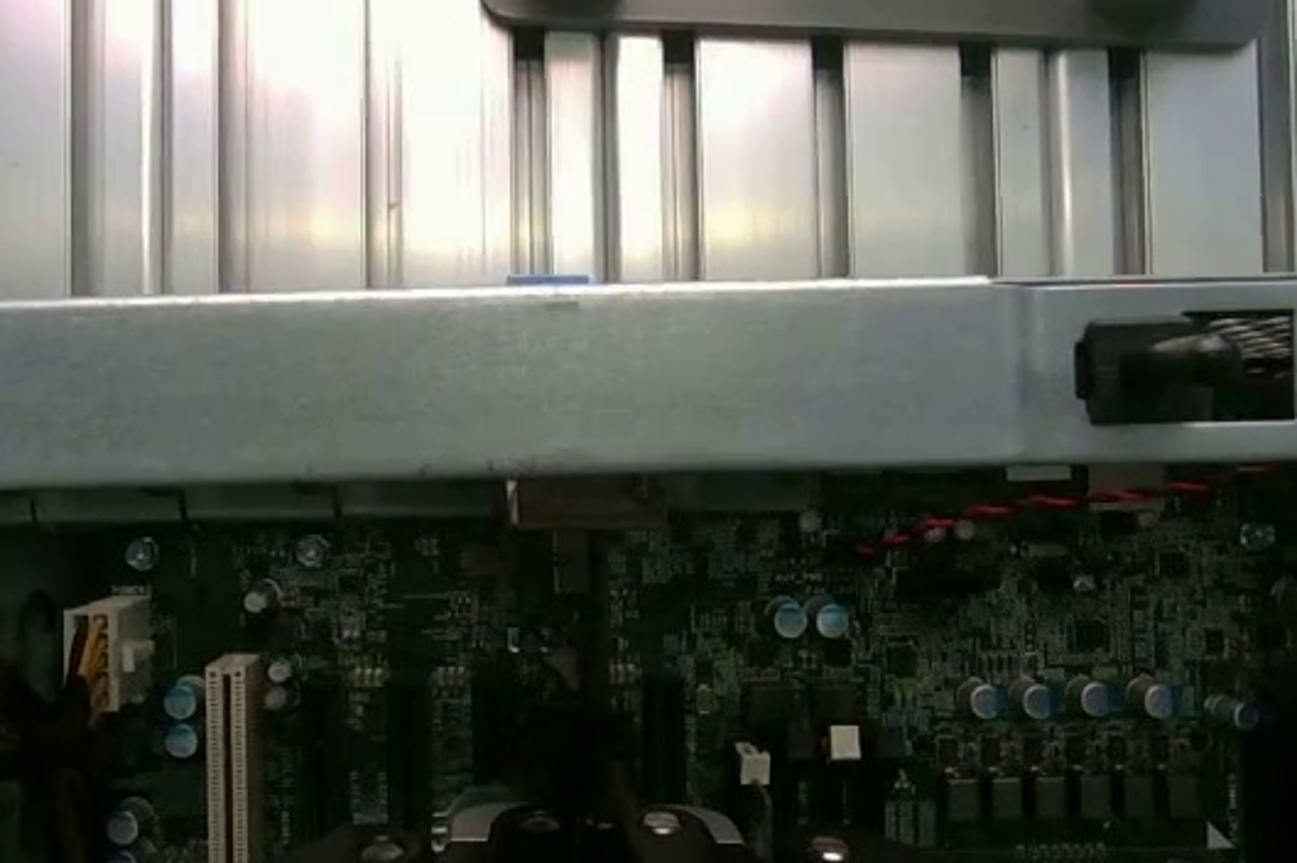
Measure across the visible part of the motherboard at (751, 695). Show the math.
True span ≈ 26.9 cm
Edge pixels: (143, 697), (1254, 694)
Span in pixels = √((1254 − 143)² + (697 − 694)²) = 1111 px
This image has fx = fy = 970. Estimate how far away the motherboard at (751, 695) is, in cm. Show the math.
Depth = focal length × true span / span in pixels = 970 × 26.9 / 1111 = 23.5 cm
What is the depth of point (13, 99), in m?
0.255
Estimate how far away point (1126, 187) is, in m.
0.256
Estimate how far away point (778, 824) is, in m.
0.227
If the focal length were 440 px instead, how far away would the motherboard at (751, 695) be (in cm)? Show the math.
Depth = focal length × true span / span in pixels = 440 × 26.9 / 1111 = 10.7 cm
